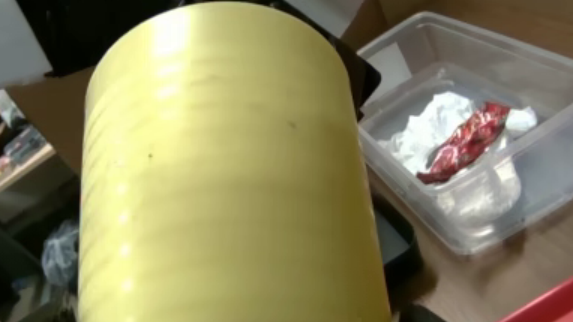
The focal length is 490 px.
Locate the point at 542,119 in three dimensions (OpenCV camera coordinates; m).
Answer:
(0.278, -0.047, 0.563)

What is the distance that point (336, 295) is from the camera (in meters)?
0.08

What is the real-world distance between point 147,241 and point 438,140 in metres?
0.57

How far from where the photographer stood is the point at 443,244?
0.52 meters

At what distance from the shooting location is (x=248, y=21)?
95 mm

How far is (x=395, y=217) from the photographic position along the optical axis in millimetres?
551

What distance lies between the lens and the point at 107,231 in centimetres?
8.0

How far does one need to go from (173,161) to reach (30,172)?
2285 mm

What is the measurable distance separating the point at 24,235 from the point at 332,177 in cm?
244.3

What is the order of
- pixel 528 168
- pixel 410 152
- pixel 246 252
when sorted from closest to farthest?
pixel 246 252 → pixel 528 168 → pixel 410 152

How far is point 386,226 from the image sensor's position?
0.56 m

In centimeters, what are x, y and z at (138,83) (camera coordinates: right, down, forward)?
(-2.8, -1.5, 9.0)

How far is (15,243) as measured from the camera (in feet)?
7.00

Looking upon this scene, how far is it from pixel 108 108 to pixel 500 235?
473 millimetres

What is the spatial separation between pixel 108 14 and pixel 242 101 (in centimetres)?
18.7

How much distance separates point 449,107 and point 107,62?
0.59 meters

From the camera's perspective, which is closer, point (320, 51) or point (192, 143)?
point (192, 143)

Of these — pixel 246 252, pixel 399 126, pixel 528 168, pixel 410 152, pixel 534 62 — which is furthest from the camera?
pixel 399 126

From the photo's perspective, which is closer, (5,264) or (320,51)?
(320,51)

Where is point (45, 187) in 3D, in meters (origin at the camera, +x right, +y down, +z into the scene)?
(-1.101, 0.124, 2.119)

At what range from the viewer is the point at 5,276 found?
2.22 metres

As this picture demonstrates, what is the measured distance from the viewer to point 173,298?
71 millimetres

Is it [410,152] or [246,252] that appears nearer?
[246,252]
